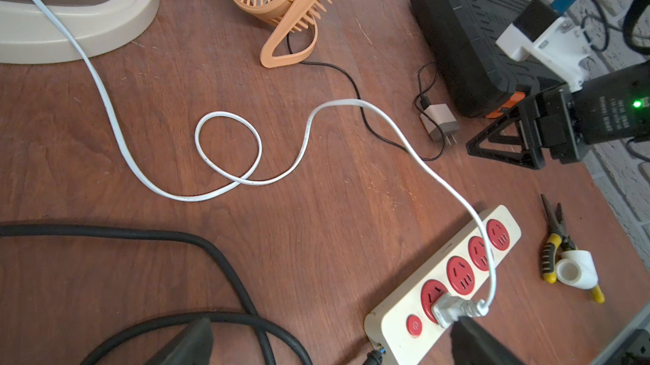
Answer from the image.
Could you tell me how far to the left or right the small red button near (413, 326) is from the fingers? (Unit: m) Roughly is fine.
Right 0.07 metres

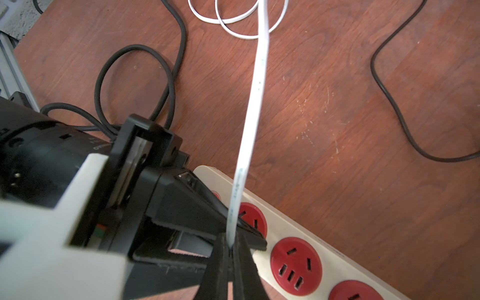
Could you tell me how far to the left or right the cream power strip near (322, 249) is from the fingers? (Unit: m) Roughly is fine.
Right 0.07 metres

